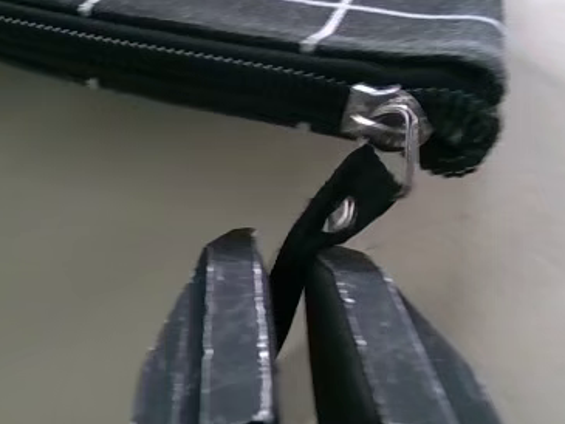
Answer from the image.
When the spot at pixel (285,99) and the spot at pixel (431,239) are compared by distance to the camera, the closer is the spot at pixel (285,99).
